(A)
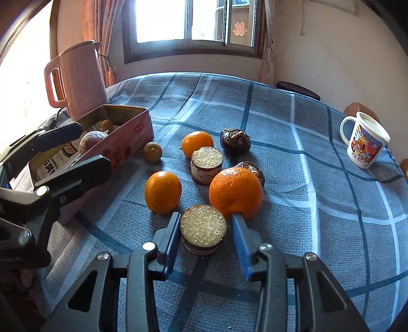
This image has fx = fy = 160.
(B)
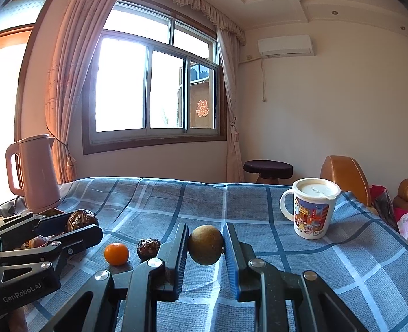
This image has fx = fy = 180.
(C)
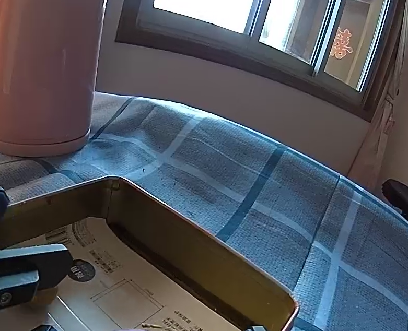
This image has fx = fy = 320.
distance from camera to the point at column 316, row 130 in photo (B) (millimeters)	1937
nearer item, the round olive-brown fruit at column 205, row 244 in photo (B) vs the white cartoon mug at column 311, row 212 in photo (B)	round olive-brown fruit
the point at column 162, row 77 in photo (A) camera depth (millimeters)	368
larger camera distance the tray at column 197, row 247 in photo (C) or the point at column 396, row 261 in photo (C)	point at column 396, row 261 in photo (C)
